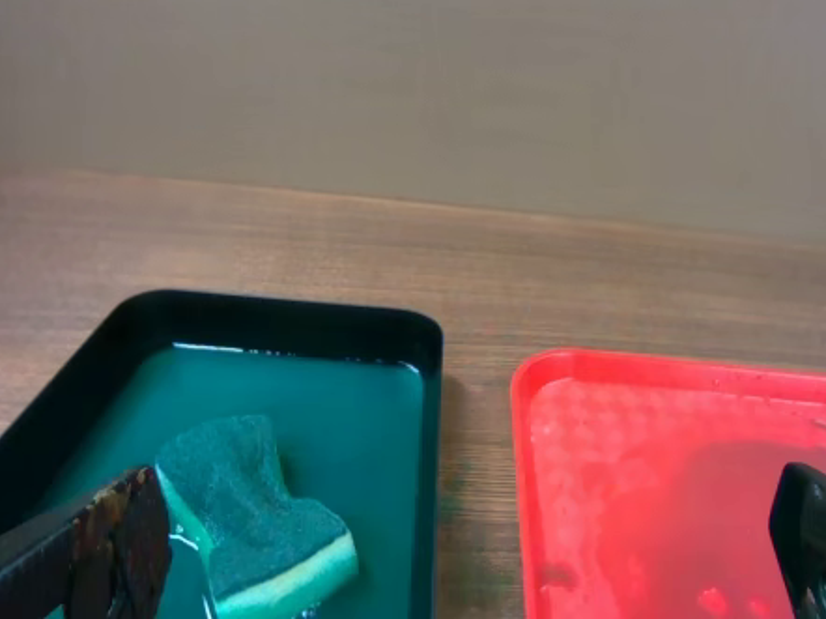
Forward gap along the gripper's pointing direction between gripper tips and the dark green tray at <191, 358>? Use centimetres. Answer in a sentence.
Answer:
The dark green tray at <191, 358> lies ahead of the gripper tips, along the gripper axis, by 23.7cm.
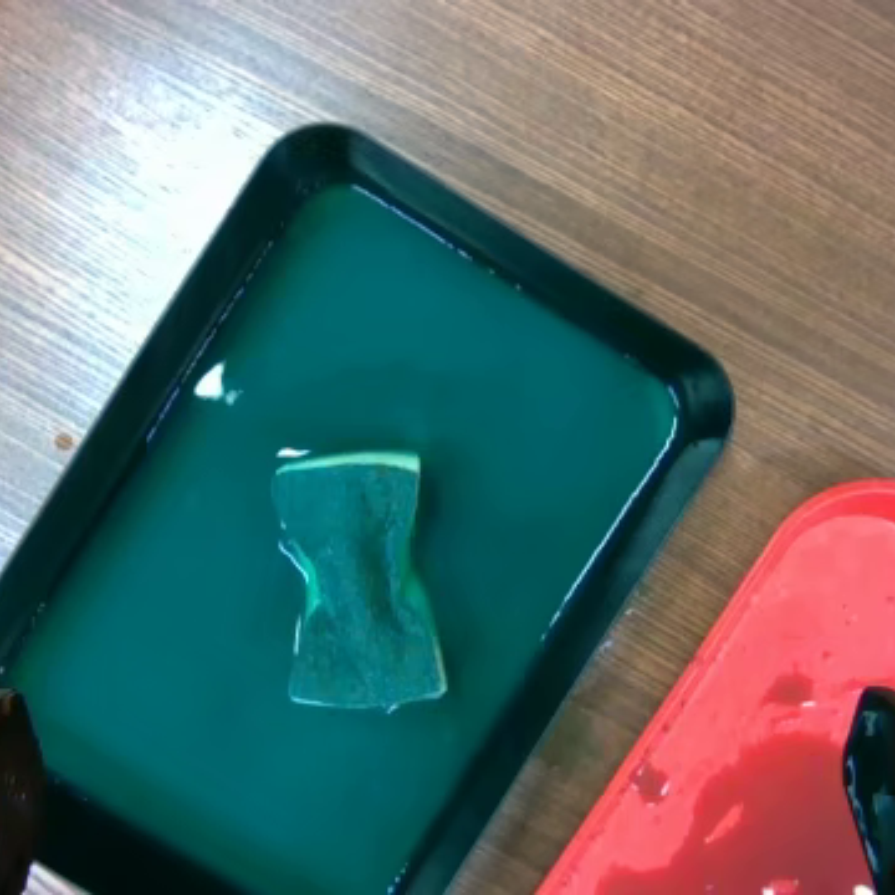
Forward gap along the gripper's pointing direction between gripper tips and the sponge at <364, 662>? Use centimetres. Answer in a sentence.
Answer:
The sponge at <364, 662> lies ahead of the gripper tips, along the gripper axis, by 15.7cm.
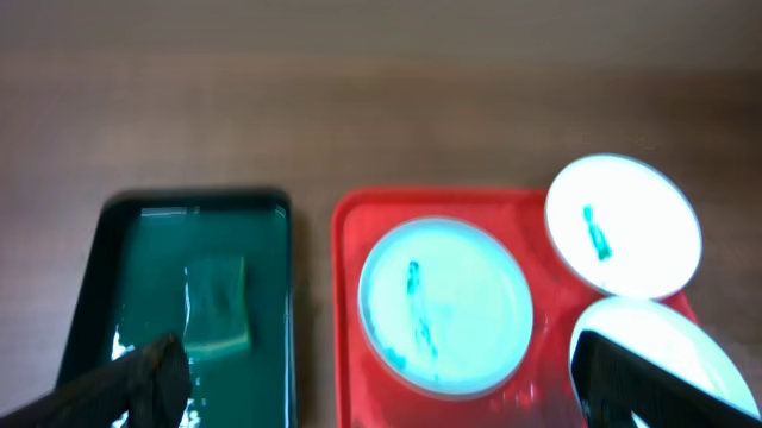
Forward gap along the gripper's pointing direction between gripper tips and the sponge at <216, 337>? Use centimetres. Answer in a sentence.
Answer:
The sponge at <216, 337> lies ahead of the gripper tips, along the gripper axis, by 19.5cm.
